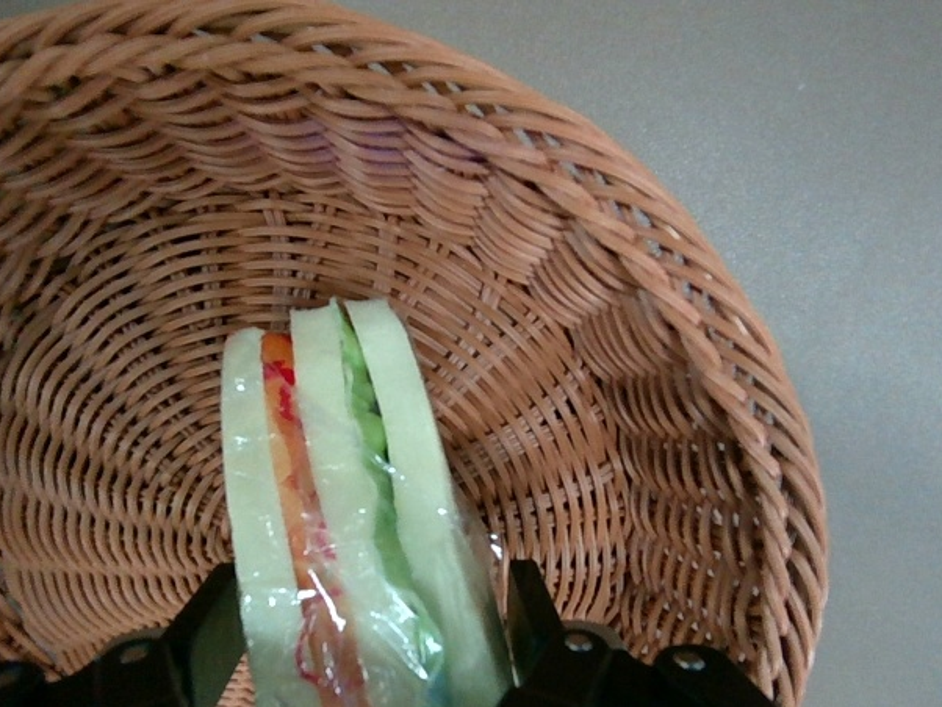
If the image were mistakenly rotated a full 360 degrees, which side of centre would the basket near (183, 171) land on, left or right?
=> Left
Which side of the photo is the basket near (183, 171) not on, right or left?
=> Right
